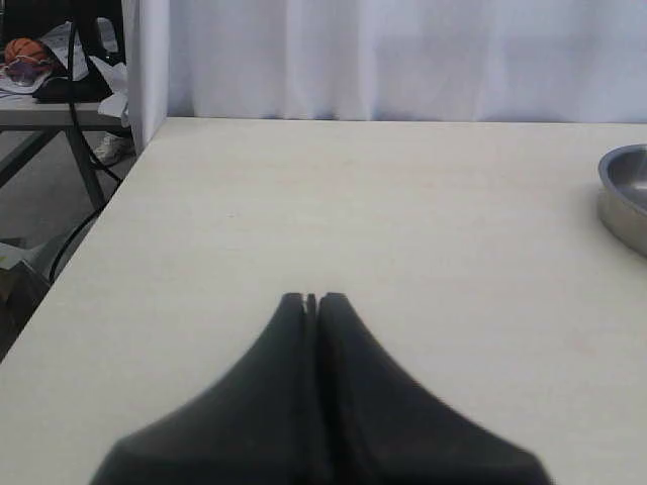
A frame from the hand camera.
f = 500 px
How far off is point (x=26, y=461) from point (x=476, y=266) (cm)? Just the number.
34.3
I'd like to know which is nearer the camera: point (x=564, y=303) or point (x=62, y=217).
point (x=564, y=303)
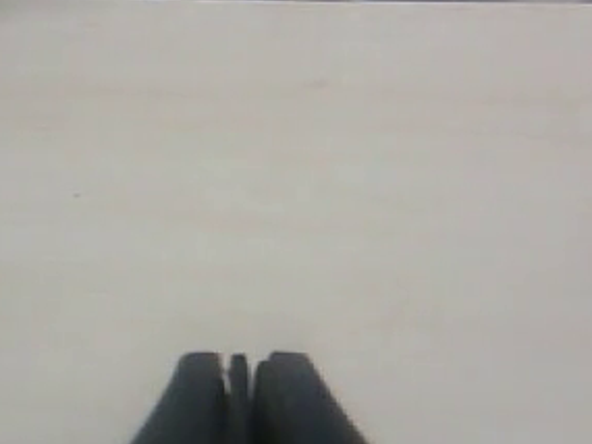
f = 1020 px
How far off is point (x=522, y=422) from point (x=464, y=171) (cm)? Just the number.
17.0
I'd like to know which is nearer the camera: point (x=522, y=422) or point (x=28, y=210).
point (x=522, y=422)
